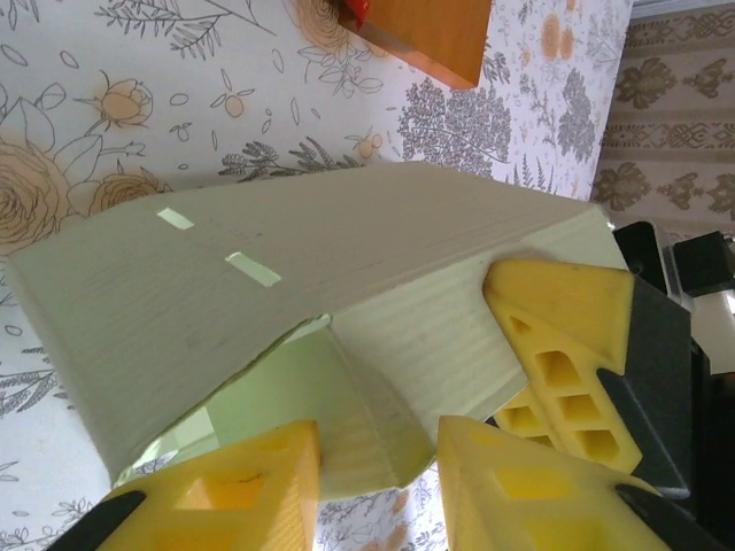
Prompt: If I'm looking through this camera, how far away is the raised panel at column 461, row 309, in centimeters? Number only.
Response: 11.4

Prompt: If I'm looking through this camera, how far away is the point at column 348, row 429, in centimeters? Number only.
Response: 9.3

Prompt: If I'm looking through this camera, how far away is the point at column 474, row 382, in centimeters? Number only.
Response: 10.9

Prompt: If I'm looking through this camera, how far away is the point at column 100, row 342, in centimeters? Number only.
Response: 9.6

Prompt: If I'm looking through this camera, how far away is the point at column 66, row 512, in centimeters? Number only.
Response: 18.6

Prompt: If I'm looking through this camera, how far away is the point at column 210, row 501, in centimeters? Number only.
Response: 7.3

